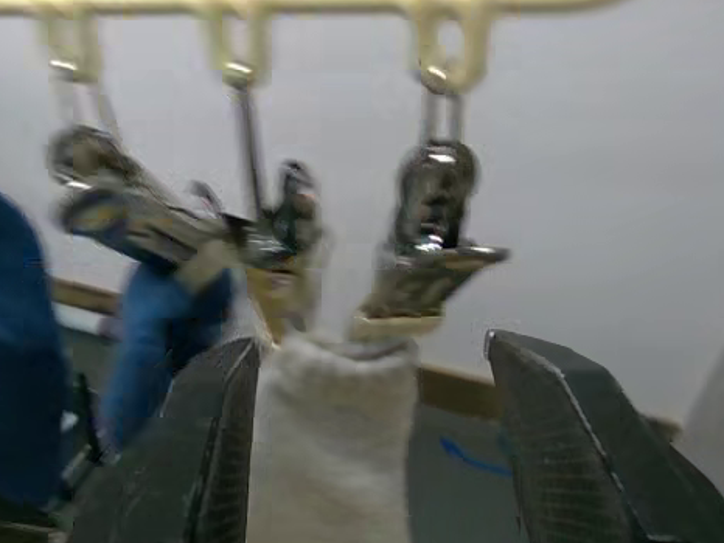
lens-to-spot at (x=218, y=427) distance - 3in
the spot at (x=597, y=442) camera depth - 3in
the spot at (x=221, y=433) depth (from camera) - 3in
